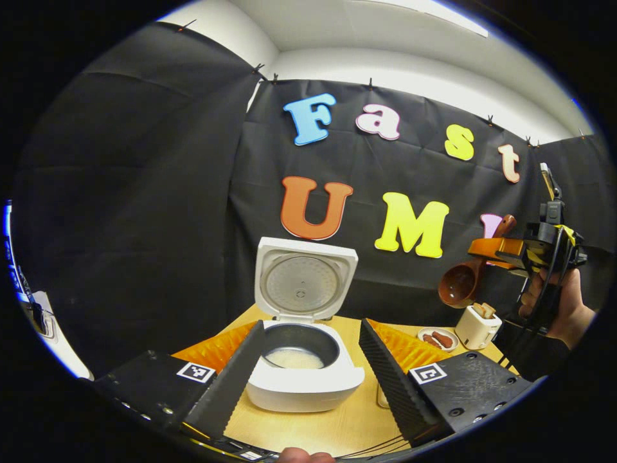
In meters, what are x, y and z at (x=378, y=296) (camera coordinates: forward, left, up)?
(0.845, -0.312, -0.335)

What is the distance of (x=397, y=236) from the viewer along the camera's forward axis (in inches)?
33.00

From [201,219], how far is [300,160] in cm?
52.4

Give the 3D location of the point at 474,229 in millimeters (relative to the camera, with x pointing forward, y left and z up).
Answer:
(731, -776, 11)

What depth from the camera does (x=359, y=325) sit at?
0.711 m

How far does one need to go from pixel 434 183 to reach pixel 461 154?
26.2cm

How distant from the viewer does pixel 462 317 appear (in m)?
0.595

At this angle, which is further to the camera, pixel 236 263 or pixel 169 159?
pixel 236 263

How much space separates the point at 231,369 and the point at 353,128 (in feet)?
3.341

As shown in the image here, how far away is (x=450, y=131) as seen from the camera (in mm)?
739

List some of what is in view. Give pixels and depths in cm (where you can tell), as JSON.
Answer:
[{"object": "open rice cooker", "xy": [302, 360], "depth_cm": 42.5}, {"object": "table", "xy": [321, 431]}, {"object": "toaster", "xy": [476, 325], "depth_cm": 46.9}]

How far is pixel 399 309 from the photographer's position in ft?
2.715

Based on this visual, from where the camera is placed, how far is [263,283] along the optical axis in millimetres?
448

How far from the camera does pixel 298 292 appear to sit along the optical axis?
18.59 inches

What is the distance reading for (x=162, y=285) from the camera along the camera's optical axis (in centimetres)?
62.6

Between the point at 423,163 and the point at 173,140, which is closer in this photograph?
the point at 173,140

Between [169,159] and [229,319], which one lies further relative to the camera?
[229,319]

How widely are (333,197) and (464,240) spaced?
661 millimetres
